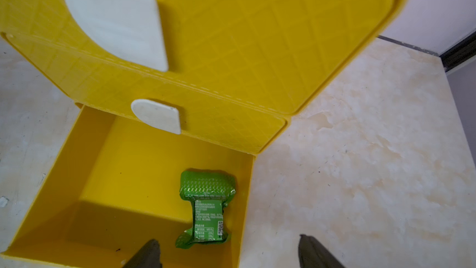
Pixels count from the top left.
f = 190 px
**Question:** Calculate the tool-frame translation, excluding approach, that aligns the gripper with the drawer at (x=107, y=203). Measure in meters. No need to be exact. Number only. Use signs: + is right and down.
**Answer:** (-0.15, 0.07)

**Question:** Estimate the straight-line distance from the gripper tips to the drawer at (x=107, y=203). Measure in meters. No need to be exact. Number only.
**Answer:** 0.19

